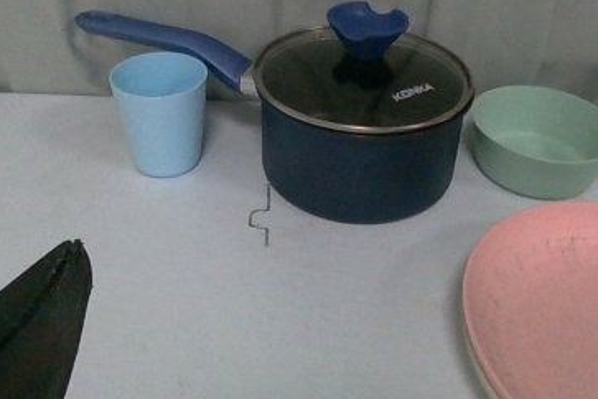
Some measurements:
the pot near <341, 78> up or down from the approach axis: down
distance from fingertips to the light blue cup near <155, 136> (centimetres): 42.7
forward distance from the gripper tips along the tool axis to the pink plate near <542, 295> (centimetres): 23.1
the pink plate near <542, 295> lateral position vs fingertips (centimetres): 16.0 right
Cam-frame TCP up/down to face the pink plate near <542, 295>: down
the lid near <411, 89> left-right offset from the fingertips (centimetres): 8.3 right
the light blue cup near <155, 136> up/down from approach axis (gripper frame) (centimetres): 20.6 down
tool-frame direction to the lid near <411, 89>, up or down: down
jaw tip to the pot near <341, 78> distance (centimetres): 40.2
